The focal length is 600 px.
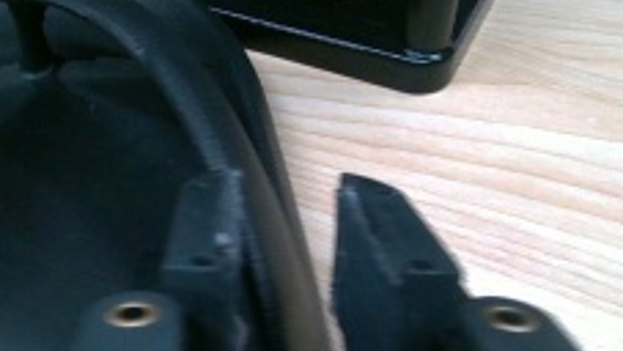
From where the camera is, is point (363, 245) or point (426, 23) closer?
point (363, 245)

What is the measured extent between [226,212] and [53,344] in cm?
8.7

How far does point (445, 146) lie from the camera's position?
19.5 centimetres

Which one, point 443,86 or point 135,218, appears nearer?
point 135,218

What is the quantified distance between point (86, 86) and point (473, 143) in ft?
0.418

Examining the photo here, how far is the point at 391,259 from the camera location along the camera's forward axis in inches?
3.08

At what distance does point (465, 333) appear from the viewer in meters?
0.071

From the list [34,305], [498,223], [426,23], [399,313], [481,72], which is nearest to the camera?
[399,313]

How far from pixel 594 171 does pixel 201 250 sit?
0.150 m

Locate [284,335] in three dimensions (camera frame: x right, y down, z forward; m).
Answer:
(-0.004, 0.024, 0.089)

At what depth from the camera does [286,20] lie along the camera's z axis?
22.2cm

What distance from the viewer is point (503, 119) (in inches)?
8.07

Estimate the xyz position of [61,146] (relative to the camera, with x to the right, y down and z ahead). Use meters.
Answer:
(-0.079, -0.009, 0.182)

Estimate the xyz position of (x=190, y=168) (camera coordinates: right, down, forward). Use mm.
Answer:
(-37, -2, 177)

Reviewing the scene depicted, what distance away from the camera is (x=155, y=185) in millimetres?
174

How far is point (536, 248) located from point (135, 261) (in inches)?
4.29

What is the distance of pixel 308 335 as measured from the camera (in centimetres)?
9.4

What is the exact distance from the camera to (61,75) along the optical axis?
197mm

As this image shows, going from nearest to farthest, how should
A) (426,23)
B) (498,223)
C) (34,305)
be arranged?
(34,305) → (498,223) → (426,23)

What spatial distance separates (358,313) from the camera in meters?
0.090

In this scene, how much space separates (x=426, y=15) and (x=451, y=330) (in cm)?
14.4

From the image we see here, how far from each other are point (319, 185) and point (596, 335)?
8.2cm

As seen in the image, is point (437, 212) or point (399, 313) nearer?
point (399, 313)
